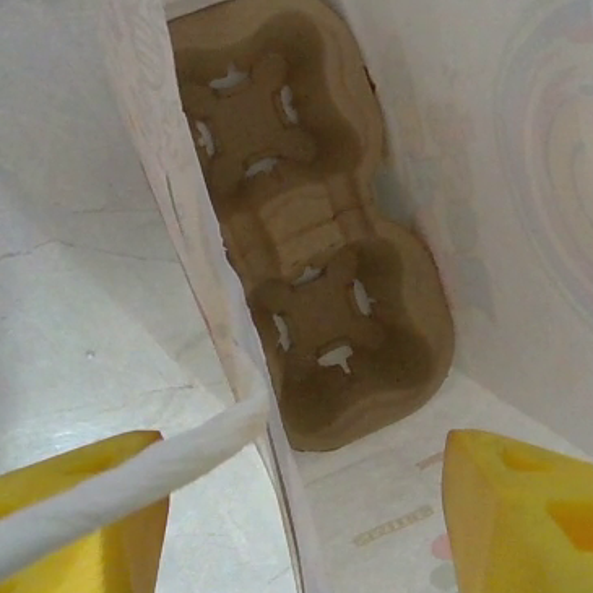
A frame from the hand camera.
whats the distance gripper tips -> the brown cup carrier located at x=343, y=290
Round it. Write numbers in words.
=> Twenty-six centimetres.
